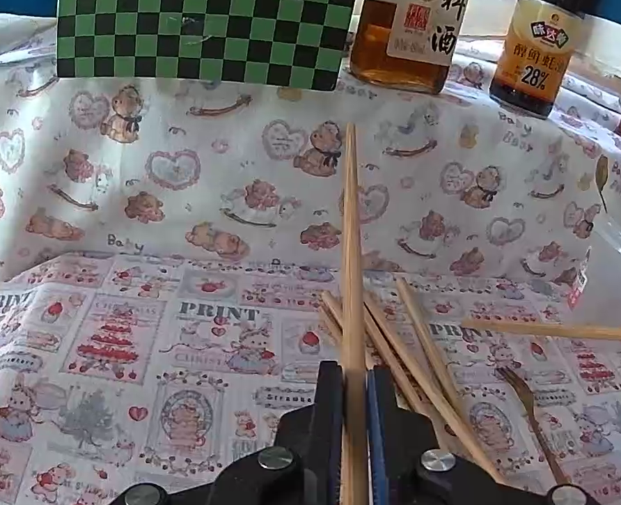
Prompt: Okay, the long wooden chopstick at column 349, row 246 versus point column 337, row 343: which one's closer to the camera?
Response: the long wooden chopstick at column 349, row 246

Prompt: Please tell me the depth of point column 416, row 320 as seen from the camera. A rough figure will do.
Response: about 12 in

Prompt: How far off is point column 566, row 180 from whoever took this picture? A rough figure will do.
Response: about 12 in

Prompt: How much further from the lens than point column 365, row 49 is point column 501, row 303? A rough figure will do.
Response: about 3 in

